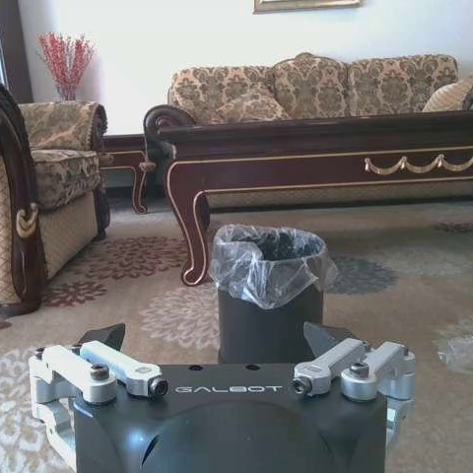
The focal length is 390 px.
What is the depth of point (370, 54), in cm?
299.7
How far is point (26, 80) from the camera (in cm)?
302.0
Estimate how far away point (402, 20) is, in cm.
292.8
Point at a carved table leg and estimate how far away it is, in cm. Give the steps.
Position in the image: (181, 182)
Edge pixels: (179, 164), (200, 283)
Apparent size = √((200 - 179)² + (283 - 164)²) = 121 px
True size ≈ 39.6 cm
Distance from the camera = focal length · true size / apparent size = 390 · 39.6 / 121 = 127.6 cm
